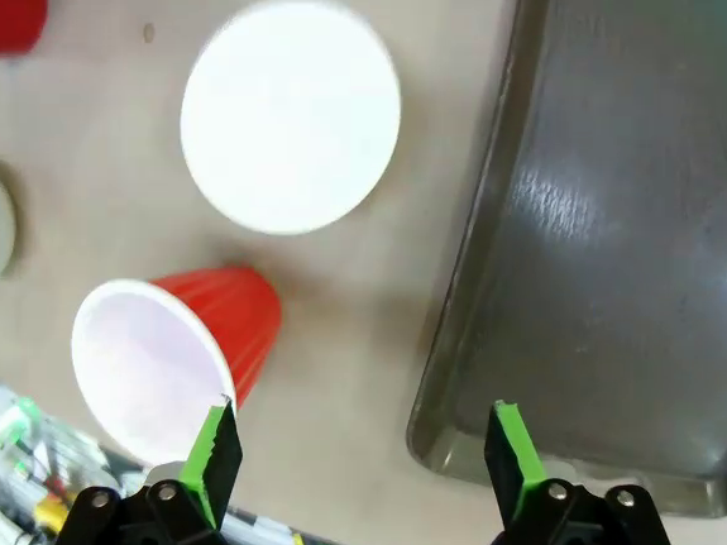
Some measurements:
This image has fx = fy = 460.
farther of the spot at pixel (189, 192) and the white bowl at (291, 115) ... The spot at pixel (189, 192).
Euclidean distance the spot at pixel (189, 192) to the white bowl at (291, 115) ... 4 in.
farther object (the spot at pixel (36, 258) | the spot at pixel (492, 172)) ... The spot at pixel (36, 258).
depth of the spot at pixel (481, 129) ... 9 in.
the spot at pixel (134, 314) distance from viewpoint ... 8 in.
the spot at pixel (445, 91) camera depth ... 9 in.
viewer distance to the spot at pixel (320, 172) ... 9 in.
